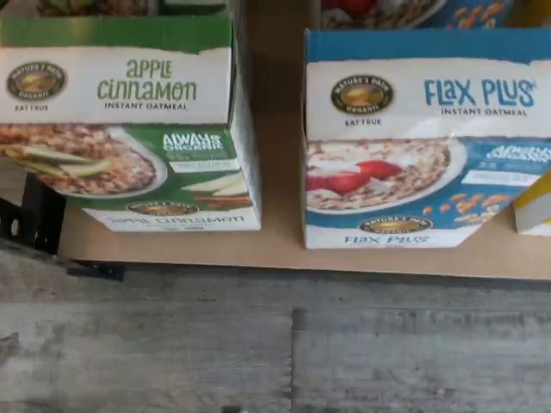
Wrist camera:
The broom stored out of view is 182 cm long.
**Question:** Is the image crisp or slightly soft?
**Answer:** Slightly soft

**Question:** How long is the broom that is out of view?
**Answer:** 182 cm

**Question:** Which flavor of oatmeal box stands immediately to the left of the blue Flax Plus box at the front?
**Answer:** Apple Cinnamon

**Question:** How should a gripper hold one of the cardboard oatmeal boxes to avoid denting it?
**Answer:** Gently, by its opposite sides

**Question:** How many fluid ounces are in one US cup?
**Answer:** 8 fluid ounces

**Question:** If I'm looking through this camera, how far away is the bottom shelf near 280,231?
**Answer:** Approx. 0.441 m.

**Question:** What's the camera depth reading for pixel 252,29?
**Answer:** Approx. 0.498 m.

